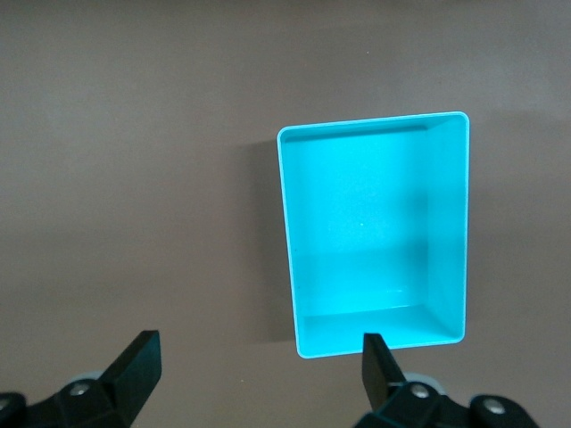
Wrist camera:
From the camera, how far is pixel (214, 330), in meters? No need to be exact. 0.58 m.
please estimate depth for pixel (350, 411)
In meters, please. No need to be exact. 0.62 m.
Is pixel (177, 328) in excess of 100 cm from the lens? No.
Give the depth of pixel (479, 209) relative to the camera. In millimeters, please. 553 mm.
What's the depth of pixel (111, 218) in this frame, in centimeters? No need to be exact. 54 cm.
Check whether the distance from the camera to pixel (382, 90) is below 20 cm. No.
